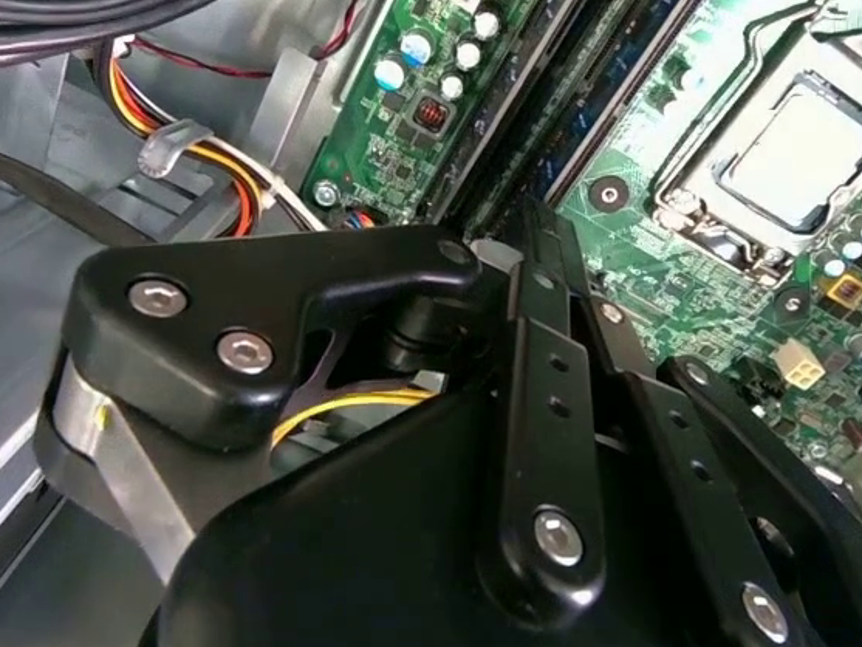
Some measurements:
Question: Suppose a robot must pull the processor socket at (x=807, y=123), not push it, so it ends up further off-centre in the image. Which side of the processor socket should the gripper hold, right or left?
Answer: right

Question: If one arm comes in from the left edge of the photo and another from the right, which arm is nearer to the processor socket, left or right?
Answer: right

